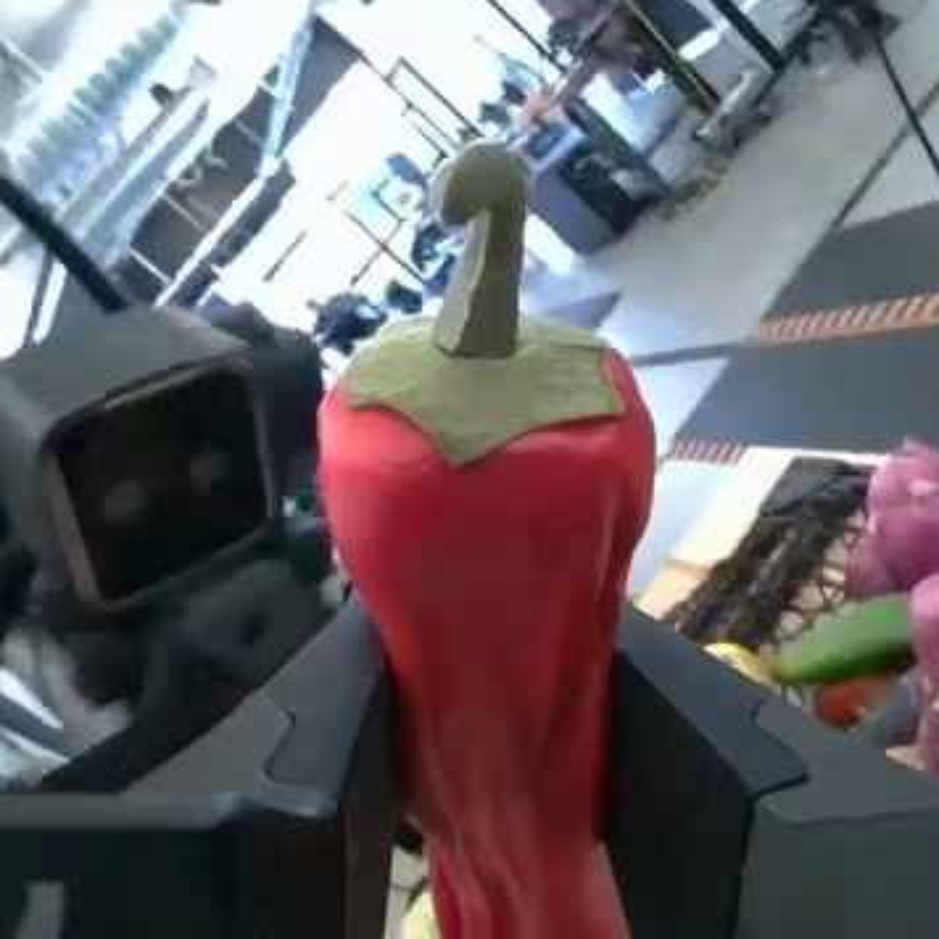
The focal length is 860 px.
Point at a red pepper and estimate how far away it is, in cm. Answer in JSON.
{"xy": [489, 439], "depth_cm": 7.5}
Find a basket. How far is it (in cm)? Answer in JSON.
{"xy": [771, 586], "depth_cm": 66.3}
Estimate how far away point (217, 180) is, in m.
5.046
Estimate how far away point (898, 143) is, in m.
3.101
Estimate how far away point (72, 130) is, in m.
4.375
